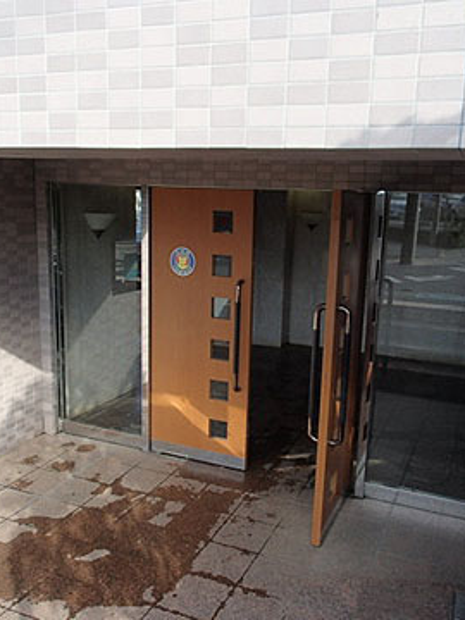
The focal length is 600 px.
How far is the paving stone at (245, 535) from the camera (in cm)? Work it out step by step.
Opposite edges: (214, 535), (271, 535)
Physical span ≈ 33.8 cm
Apparent span = 271 - 214 = 57 px
Depth = focal length * physical span / apparent span = 600 * 33.8 / 57 = 355.8 cm
